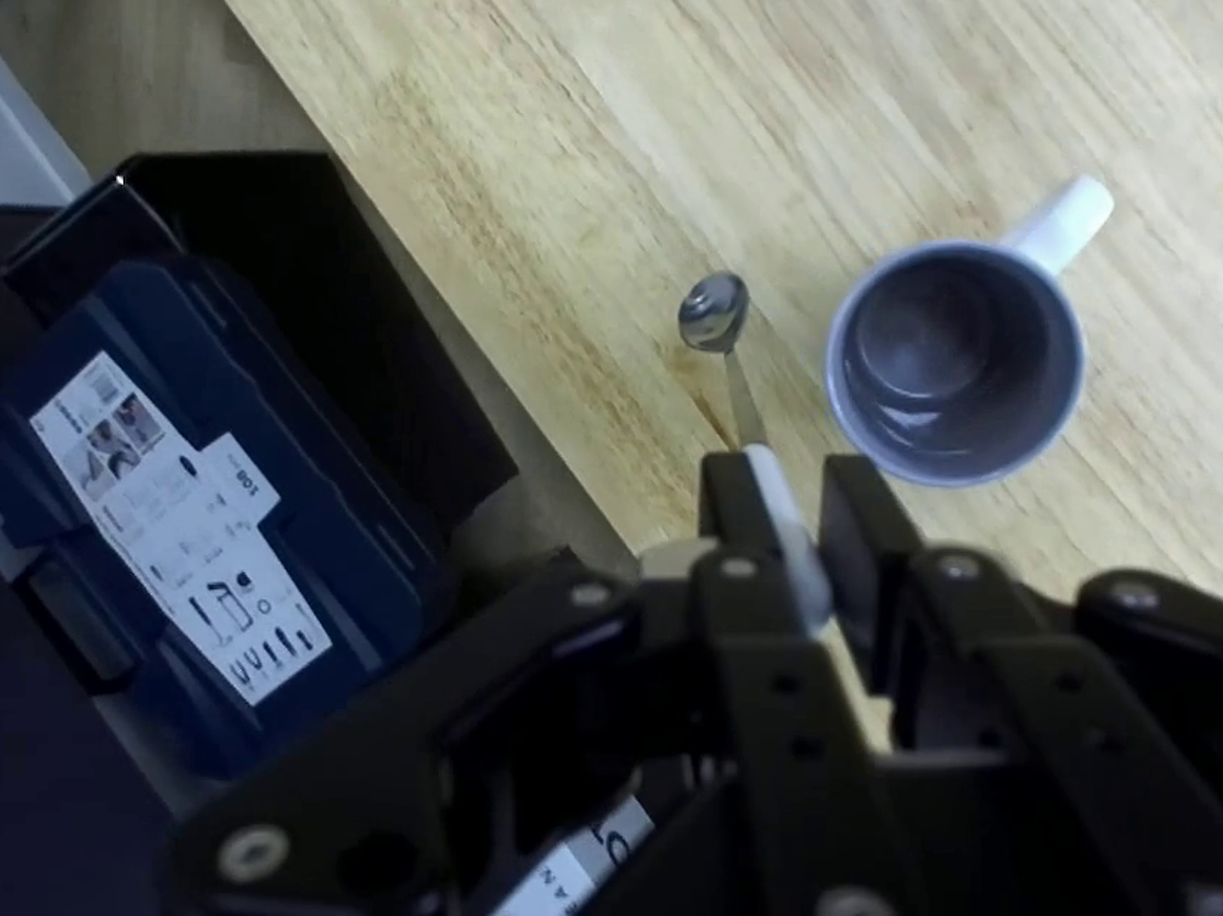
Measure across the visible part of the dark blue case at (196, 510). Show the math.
Actual span ≈ 26.0 cm
Opposite edges: (86, 595), (332, 407)
Span in the image = √((332 − 86)² + (595 − 407)²) = 310 px
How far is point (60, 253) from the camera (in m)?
0.896
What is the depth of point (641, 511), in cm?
51.9
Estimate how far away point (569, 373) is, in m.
0.516
